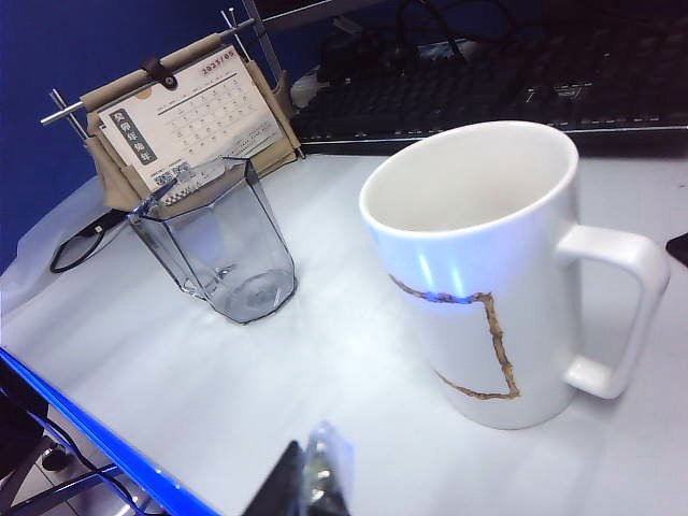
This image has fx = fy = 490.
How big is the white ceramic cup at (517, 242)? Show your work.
Real size ~ 12.3 cm
Edges: (470, 126), (577, 390)
Size in pixels = sqrt((577 - 470)**2 + (390 - 126)**2) = 285 px
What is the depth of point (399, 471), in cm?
23.3
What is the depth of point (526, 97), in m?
0.420
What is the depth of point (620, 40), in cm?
40.8
